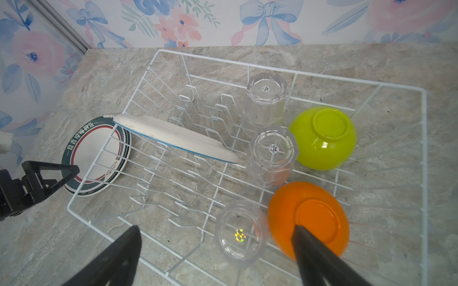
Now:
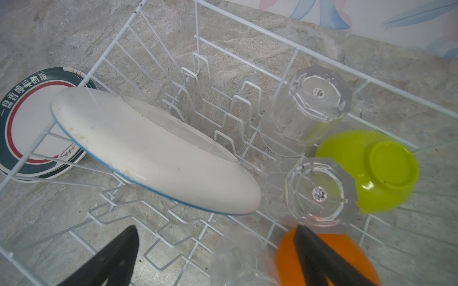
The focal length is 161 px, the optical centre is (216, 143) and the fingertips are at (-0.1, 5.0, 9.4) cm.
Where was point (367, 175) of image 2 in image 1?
[314, 134]
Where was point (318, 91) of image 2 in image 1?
[265, 87]
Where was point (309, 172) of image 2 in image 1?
[265, 137]
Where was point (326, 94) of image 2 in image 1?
[271, 88]
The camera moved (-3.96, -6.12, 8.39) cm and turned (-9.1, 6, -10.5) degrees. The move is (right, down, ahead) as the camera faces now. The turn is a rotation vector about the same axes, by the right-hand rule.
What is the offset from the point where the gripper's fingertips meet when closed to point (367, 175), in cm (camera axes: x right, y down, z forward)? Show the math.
Match in image 1: (314, 134)
Lens distortion: small
Corrected for the turn = (314, 134) rotated by (9.1, -6, 10.5) degrees = (296, 125)
Parallax in x = 296 - 367 = -71 px
Pixels from centre = 296 - 216 = 80 px
Depth = (focal length * move right - pixels from centre * move ahead) / parallax = (161 * (-3.96) - 80 * 8.39) / (-71) = (-637.56 - 671.2) / (-71) = -1308.76 / (-71) = 18.4 cm
Right of the camera: about 17.4 cm
Down from the camera: about 3.4 cm
From the fingertips = (right, down, depth) - fingertips = (17.4, 3.4, 18.4) - (-0.1, 5.0, 9.4) = (17.5, -1.6, 9.0) cm
Between the fingers? no
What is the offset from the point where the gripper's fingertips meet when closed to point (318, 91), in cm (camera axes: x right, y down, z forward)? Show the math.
Match in image 1: (265, 87)
Lens distortion: small
Corrected for the turn = (265, 87) rotated by (9.1, -6, 10.5) degrees = (262, 68)
Parallax in x = 262 - 318 = -56 px
Pixels from centre = 262 - 216 = 46 px
Depth = (focal length * move right - pixels from centre * move ahead) / parallax = (161 * (-3.96) - 46 * 8.39) / (-56) = (-637.56 - 385.94) / (-56) = -1023.5 / (-56) = 18.3 cm
Right of the camera: about 11.7 cm
Down from the camera: about -5.5 cm
From the fingertips = (right, down, depth) - fingertips = (11.7, -5.5, 18.3) - (-0.1, 5.0, 9.4) = (11.8, -10.5, 8.9) cm
Between the fingers? no
